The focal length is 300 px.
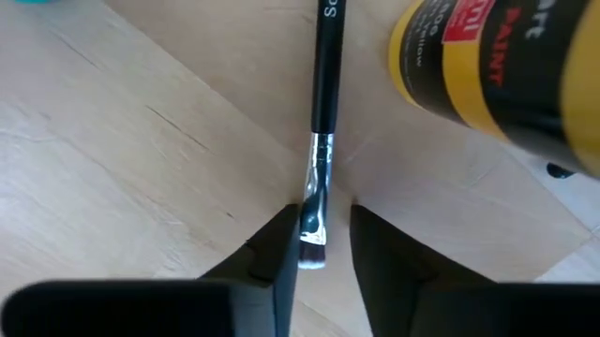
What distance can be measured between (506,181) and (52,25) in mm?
152

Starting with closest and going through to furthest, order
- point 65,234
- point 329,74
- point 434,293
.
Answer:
point 434,293 → point 329,74 → point 65,234

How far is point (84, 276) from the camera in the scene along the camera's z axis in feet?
0.400

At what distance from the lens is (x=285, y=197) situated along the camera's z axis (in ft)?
0.351

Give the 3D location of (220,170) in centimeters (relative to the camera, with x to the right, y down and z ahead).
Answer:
(-2.7, 0.2, 10.4)

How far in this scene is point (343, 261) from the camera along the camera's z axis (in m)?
0.116

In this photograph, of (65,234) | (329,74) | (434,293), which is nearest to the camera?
(434,293)

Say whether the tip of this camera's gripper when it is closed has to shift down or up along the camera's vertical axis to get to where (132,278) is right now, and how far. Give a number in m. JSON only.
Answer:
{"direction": "down", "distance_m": 0.027}

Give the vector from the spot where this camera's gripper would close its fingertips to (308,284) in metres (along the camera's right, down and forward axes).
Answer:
(-0.007, 0.028, 0.011)

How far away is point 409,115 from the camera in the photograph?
0.315ft

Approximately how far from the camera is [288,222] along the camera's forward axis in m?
0.088

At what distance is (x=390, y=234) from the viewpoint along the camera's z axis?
0.080m

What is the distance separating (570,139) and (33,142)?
0.140 m

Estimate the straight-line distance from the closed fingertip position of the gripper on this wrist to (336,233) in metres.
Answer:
0.007

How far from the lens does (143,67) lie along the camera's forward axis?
9.3 cm

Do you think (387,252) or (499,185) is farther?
(499,185)

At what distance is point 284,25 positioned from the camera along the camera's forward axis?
8.8 centimetres

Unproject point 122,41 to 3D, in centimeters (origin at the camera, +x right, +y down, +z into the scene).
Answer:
(-5.3, -3.8, 9.1)

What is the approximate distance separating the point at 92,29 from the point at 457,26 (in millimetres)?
98

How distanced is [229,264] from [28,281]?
0.380 ft

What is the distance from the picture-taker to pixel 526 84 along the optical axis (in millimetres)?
40

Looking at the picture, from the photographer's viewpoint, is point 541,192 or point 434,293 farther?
point 541,192

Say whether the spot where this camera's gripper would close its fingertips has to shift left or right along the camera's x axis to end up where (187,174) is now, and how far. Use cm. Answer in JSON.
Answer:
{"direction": "left", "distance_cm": 4.9}

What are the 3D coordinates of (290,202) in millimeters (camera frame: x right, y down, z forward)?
(-3, 13, 108)

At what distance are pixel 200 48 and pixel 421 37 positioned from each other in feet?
0.203

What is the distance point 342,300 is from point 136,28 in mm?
120
